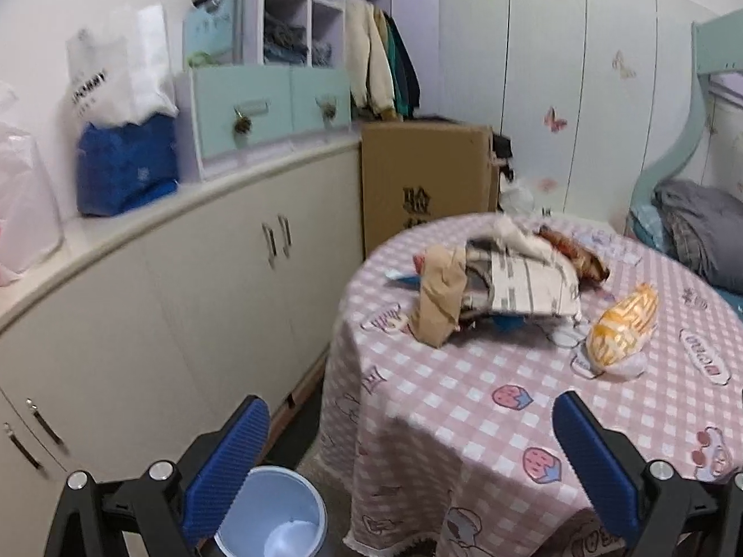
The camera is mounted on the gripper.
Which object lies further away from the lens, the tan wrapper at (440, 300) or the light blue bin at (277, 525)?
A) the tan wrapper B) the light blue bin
B) the light blue bin
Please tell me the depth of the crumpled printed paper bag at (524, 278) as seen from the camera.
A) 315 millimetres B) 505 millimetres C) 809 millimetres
A) 315 millimetres
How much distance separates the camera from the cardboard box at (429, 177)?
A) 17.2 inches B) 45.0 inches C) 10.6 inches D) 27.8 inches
B) 45.0 inches
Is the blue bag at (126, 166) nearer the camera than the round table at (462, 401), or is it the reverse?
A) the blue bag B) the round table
B) the round table
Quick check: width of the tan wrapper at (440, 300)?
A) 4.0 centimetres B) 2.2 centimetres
A) 4.0 centimetres
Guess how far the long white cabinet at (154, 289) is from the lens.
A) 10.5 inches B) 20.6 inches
B) 20.6 inches
